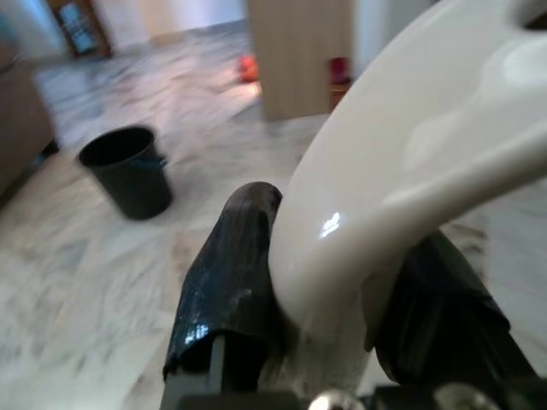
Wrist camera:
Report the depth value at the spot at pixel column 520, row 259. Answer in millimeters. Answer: 903 mm
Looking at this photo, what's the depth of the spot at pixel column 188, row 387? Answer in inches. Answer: 3.3 in
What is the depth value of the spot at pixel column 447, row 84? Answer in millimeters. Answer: 65 mm
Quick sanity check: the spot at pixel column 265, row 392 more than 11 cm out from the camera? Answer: no
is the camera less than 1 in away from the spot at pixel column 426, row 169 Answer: no
